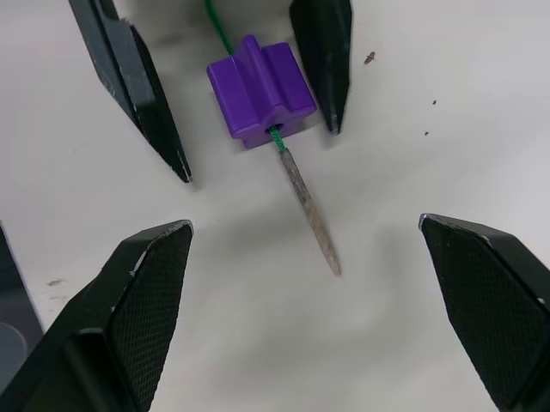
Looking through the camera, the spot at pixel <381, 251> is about 12.9 centimeters away.
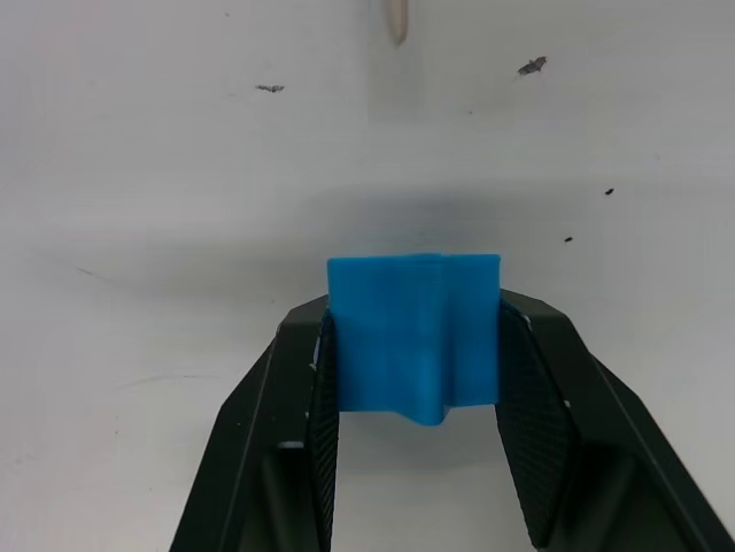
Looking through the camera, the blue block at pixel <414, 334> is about 7.9 centimeters away.
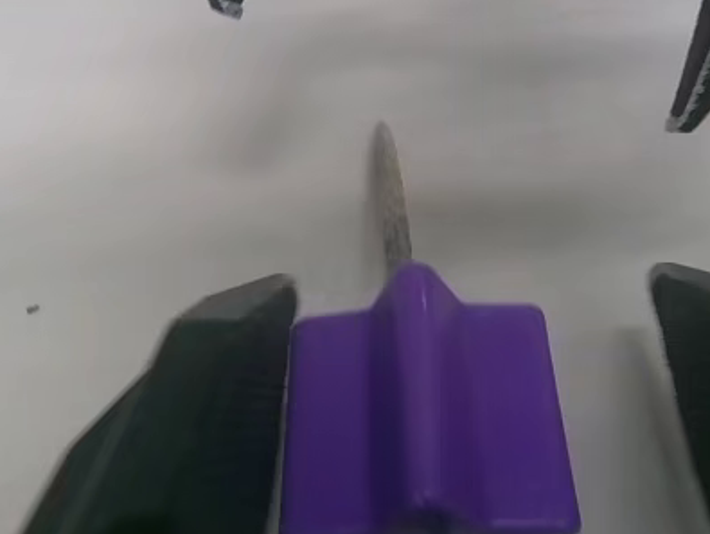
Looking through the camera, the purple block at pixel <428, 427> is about 7.3 centimeters away.
